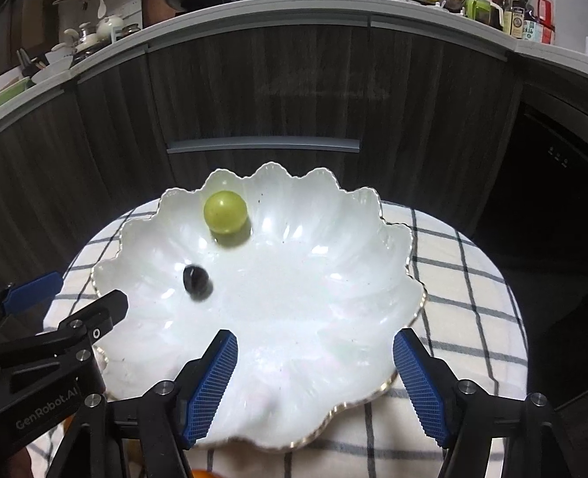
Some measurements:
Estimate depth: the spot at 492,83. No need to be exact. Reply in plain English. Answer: Roughly 18 inches.
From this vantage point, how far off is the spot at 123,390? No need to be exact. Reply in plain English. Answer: It's 5 inches away.
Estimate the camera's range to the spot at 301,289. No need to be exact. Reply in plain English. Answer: It's roughly 10 inches from the lens.
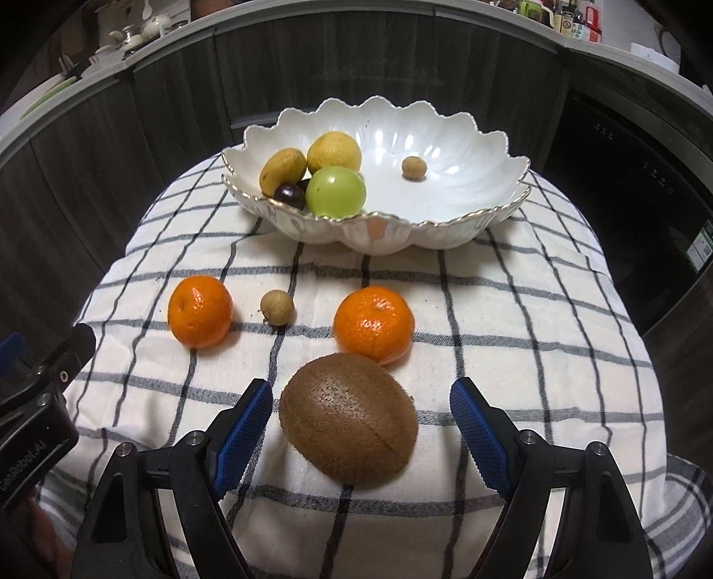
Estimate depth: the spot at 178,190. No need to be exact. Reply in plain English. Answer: Roughly 12 inches.
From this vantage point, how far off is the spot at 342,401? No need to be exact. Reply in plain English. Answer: It's 4 inches away.
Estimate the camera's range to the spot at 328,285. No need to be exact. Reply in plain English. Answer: It's roughly 8 inches from the lens.
